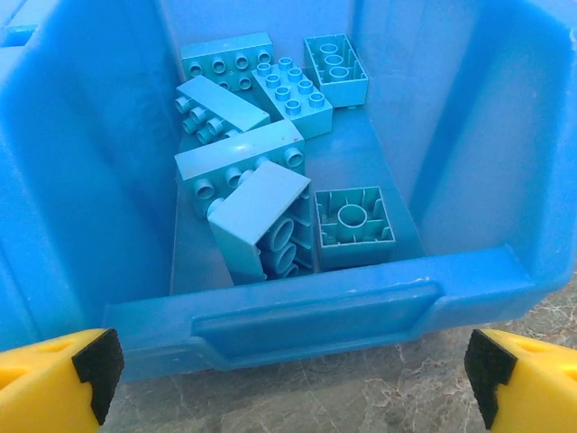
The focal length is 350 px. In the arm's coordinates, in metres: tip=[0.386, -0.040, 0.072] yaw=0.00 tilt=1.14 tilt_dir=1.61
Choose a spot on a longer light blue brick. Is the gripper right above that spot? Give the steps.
Longer light blue brick: at (211, 170)
Going straight down, the gripper lands at: (303, 395)
Offset right in the picture ≈ -0.041 m
Offset up in the picture ≈ 0.090 m
Picture right, in the arm's axes = (cos(yaw), sin(yaw)) = (cos(0.00), sin(0.00)) = (1.000, 0.000)
Picture up, in the arm's axes = (-sin(yaw), cos(yaw)) = (0.000, 1.000)
Move = offset right × picture right + offset up × picture up = -0.041 × (1.000, 0.000) + 0.090 × (0.000, 1.000) = (-0.041, 0.090) m
Target = tip + move = (0.386, -0.040) + (-0.041, 0.090) = (0.345, 0.050) m
Distance to move = √((-0.041)² + 0.090²) = 0.099 m
Lined up (within 0.02 m)? 0.099 ≥ 0.02, so no
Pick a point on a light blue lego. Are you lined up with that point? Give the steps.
Light blue lego: at (261, 225)
Going straight down, the gripper lands at: (303, 395)
Offset right in the picture ≈ -0.009 m
Offset up in the picture ≈ 0.032 m
Picture right, in the arm's axes = (cos(yaw), sin(yaw)) = (cos(0.00), sin(0.00)) = (1.000, 0.000)
Picture up, in the arm's axes = (-sin(yaw), cos(yaw)) = (0.000, 1.000)
Move = offset right × picture right + offset up × picture up = -0.009 × (1.000, 0.000) + 0.032 × (0.000, 1.000) = (-0.009, 0.032) m
Target = tip + move = (0.386, -0.040) + (-0.009, 0.032) = (0.377, -0.008) m
Distance to move = √((-0.009)² + 0.032²) = 0.033 m
Lined up (within 0.02 m)? 0.033 ≥ 0.02, so no
